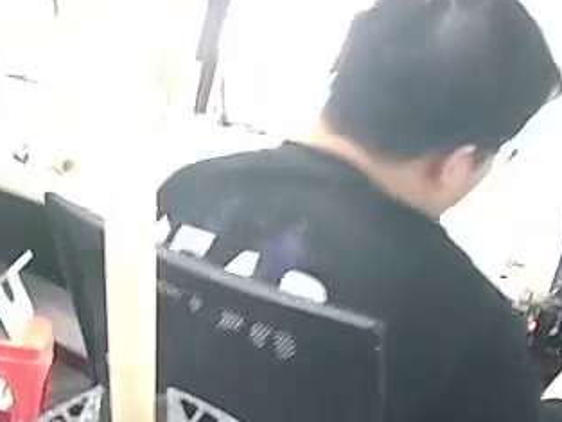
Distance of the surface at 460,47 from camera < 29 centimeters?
no
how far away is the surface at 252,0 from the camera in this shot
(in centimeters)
approx. 221.7 centimeters
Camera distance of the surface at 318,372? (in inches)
approx. 23.6 inches
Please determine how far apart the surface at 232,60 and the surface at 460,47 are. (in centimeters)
approx. 158.0 centimeters
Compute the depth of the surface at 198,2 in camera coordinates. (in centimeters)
approx. 217.9 centimeters
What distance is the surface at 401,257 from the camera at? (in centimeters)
approx. 69.8 centimeters
